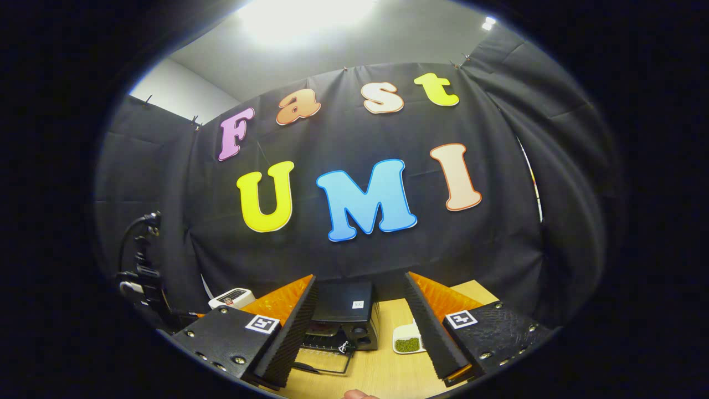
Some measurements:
Question: From the camera, how far is pixel x=355, y=116? Use centimeters.
Answer: 66.2 cm.

Question: Would you say the oven @ x=346, y=311 sits under 85 cm away from the camera?
Answer: Yes.

Question: Depth of pixel x=318, y=133 from the viewer? Use centimeters.
Answer: 67.3 cm.

Question: Next, the distance between pixel x=355, y=116 and the oven @ x=346, y=311. Use centimeters.
Answer: 78.5 cm.

Question: Given pixel x=461, y=205 and pixel x=245, y=221, return the one closer to the camera.
Answer: Pixel x=461, y=205.

Question: What distance is pixel x=364, y=247 from the camera at? Use centimeters.
Answer: 64.4 cm.

Question: Does the gap between the lens and pixel x=325, y=127 exceed 30 cm?
Answer: Yes.

Question: Depth reading at pixel x=359, y=223? Use centimeters.
Answer: 64.2 cm.

